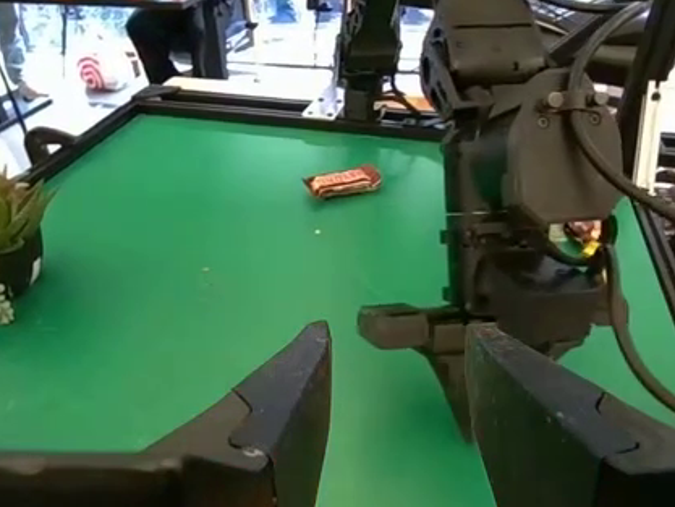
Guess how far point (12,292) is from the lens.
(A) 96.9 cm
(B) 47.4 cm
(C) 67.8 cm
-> B
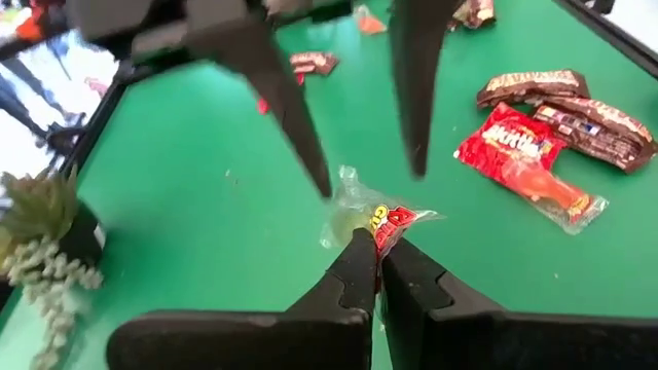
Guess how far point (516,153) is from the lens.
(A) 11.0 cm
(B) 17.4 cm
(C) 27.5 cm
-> C
